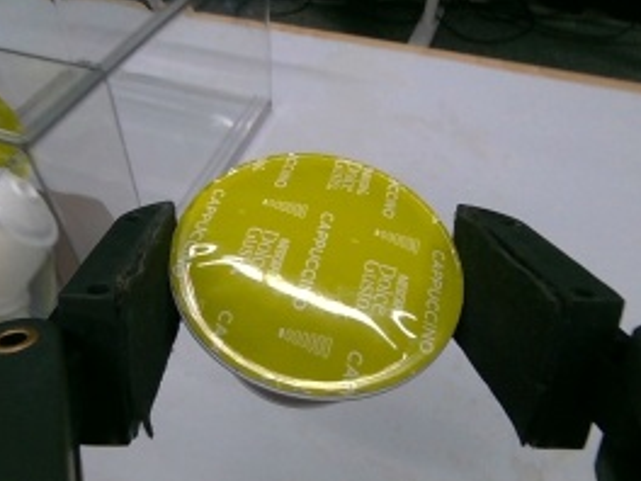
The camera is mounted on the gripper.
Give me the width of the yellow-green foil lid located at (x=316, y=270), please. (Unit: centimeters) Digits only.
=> 4.7
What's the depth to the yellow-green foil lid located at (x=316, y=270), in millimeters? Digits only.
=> 83
